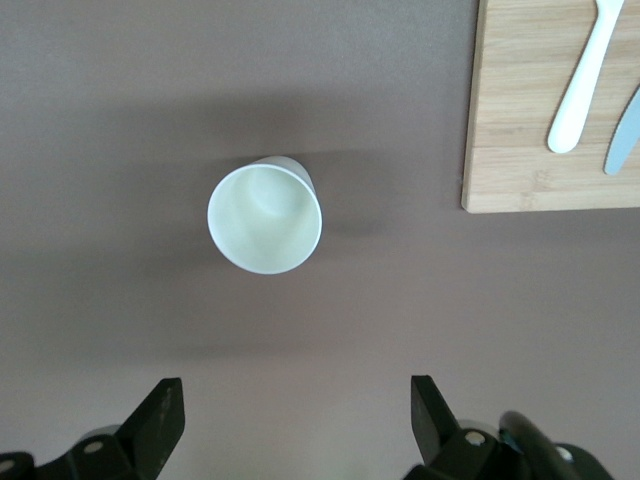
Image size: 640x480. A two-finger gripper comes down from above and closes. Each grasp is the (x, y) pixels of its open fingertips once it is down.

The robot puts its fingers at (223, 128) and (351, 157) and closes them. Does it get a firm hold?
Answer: No

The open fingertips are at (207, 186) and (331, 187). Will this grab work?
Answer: Yes

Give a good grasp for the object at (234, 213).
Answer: [[210, 183], [327, 233]]

